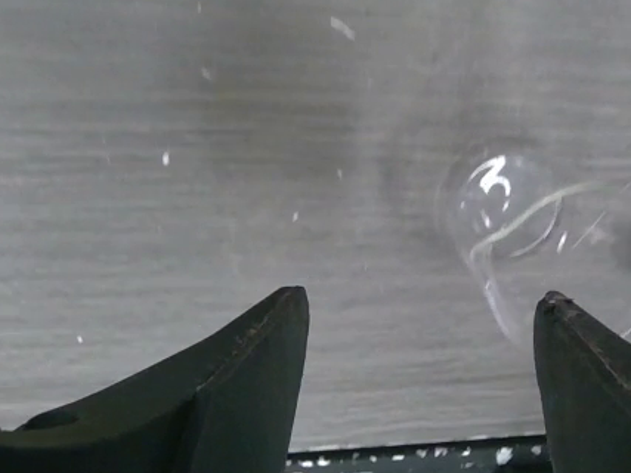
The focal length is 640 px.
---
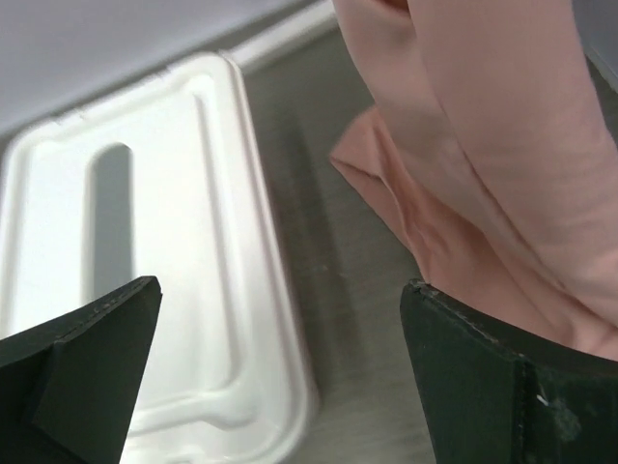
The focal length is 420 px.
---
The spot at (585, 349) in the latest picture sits 26.7 centimetres from the camera.
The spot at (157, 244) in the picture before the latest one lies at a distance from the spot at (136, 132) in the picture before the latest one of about 4.2 centimetres.
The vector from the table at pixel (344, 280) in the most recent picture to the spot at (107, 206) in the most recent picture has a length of 20.5 centimetres.
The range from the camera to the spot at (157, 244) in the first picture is 24.8 centimetres.
